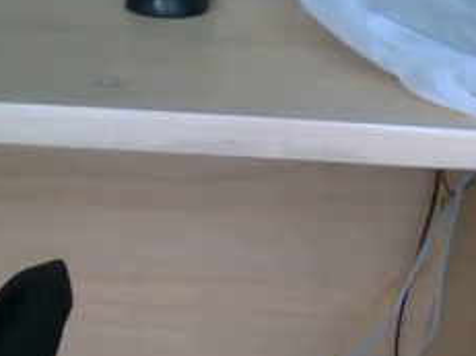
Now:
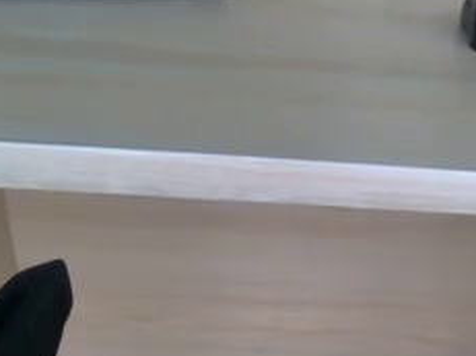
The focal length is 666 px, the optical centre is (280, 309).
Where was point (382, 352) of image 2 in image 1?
[239, 324]
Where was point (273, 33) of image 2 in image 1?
out of view
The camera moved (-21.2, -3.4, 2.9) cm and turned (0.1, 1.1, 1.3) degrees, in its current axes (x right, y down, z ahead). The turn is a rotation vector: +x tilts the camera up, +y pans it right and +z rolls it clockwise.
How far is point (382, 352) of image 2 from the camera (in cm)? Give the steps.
Same point in image 1: (239, 324)
Lens distortion: small
With the camera's turn undone = (239, 324) rotated by (-0.1, -1.1, -1.3) degrees = (227, 326)
Shift in x = 227 - 382 = -155 px
Pixels from centre = 227 - 280 = -53 px
Depth = (focal length * move right - pixels from centre * move ahead) / shift = (666 * (-21.2) - (-53) * 2.9) / (-155) = (-14119.2 - (-153.7)) / (-155) = -13965.5 / (-155) = 90.1 cm
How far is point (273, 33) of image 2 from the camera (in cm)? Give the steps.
Same point in image 1: out of view, so can't triangulate
Depth by eye ≈ 34.8 cm
